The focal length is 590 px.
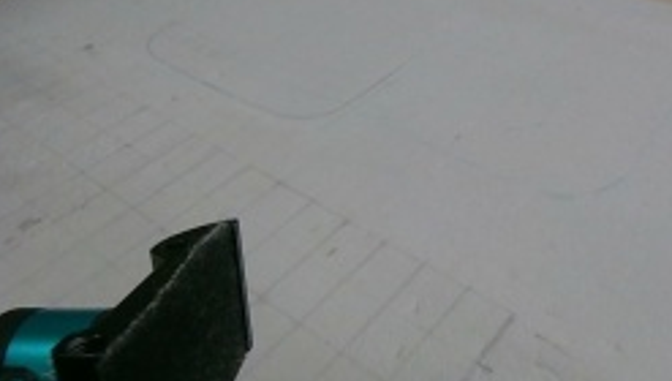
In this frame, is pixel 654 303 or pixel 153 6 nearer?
pixel 654 303

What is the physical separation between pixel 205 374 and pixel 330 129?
212 millimetres

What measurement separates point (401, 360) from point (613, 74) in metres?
0.203

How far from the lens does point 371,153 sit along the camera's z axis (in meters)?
0.273

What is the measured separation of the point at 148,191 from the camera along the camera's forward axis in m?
0.270

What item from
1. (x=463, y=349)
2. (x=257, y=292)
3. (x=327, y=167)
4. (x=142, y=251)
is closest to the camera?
(x=463, y=349)

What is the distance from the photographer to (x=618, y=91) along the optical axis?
0.951 feet

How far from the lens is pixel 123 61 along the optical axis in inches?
13.96

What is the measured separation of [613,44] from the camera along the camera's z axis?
12.66 inches

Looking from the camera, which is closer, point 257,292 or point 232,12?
point 257,292

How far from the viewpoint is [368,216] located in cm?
24.4

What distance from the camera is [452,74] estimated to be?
314mm

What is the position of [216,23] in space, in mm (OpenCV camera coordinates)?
(-71, -101, 380)

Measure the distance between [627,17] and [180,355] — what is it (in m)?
0.351

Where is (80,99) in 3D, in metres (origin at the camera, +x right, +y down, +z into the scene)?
(-0.130, -0.046, 0.330)

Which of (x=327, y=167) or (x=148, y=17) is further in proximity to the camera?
(x=148, y=17)

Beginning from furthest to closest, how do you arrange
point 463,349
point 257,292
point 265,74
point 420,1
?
point 420,1, point 265,74, point 257,292, point 463,349

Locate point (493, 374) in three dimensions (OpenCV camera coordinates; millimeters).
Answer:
(51, 60, 184)

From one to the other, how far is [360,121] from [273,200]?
6.4 centimetres

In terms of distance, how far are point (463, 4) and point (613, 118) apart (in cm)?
13.9

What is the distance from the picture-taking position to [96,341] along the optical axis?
67 mm

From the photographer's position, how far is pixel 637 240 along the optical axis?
217 mm

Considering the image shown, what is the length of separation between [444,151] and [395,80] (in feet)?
0.211
